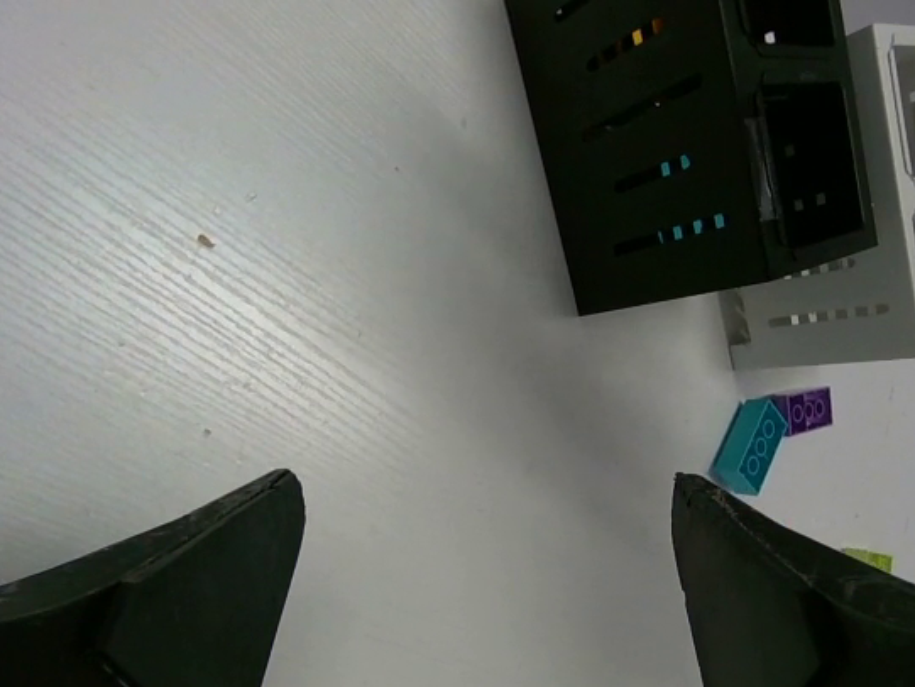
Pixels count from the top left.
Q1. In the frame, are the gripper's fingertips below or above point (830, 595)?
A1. Above

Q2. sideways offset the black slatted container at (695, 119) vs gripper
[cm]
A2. Right 8.9 centimeters

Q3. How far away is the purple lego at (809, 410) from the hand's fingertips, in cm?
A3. 43.8 centimeters

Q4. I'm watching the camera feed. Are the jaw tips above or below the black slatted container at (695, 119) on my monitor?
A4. Below

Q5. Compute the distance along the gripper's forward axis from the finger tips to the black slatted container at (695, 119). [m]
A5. 0.213 meters

